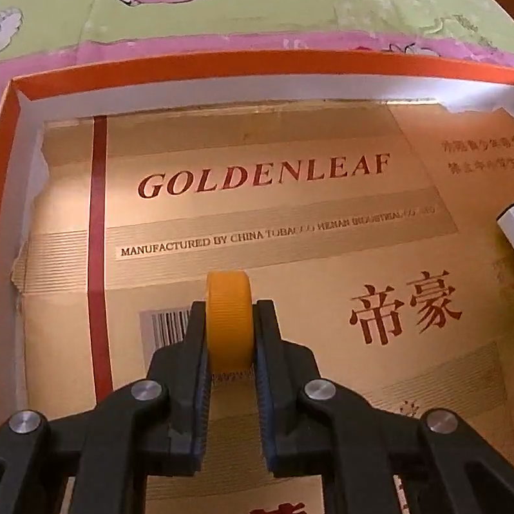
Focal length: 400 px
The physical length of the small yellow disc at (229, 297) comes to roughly 2.7 cm.
